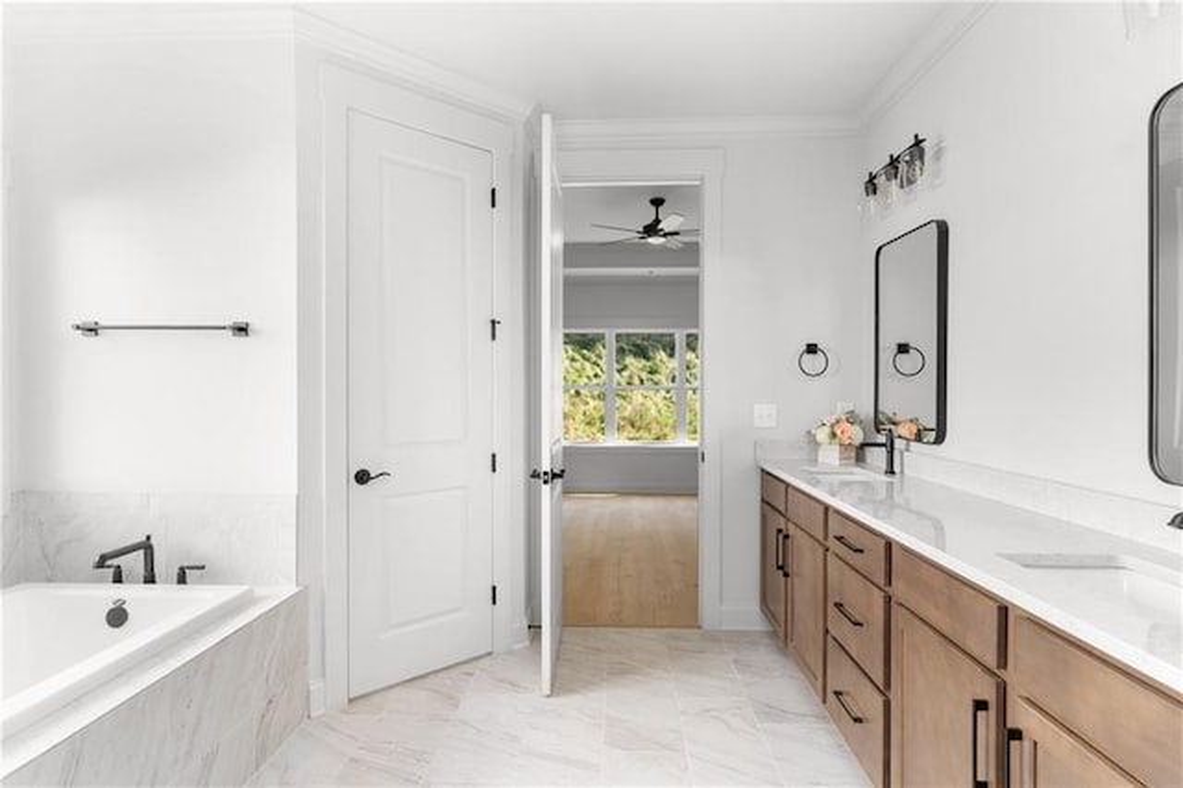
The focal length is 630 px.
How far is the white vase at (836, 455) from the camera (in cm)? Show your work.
Edge pixels: (816, 453), (856, 455)
Real size ≈ 18.8 cm
Size in the image = √((856 − 816)² + (455 − 453)²) = 40 px
Distance = focal length × real size ÷ size in the image = 630 × 18.8 ÷ 40 = 296.1 cm
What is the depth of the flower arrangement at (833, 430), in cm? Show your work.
Edge pixels: (809, 432), (863, 432)
Real size ≈ 26.0 cm
Size in the image = 863 − 809 = 54 px
Distance = focal length × real size ÷ size in the image = 630 × 26.0 ÷ 54 = 303.3 cm
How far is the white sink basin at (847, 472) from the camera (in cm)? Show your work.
Edge pixels: (812, 473), (895, 475)
Real size ≈ 36.4 cm
Size in the image = √((895 − 812)² + (475 − 473)²) = 83 px
Distance = focal length × real size ÷ size in the image = 630 × 36.4 ÷ 83 = 276.3 cm
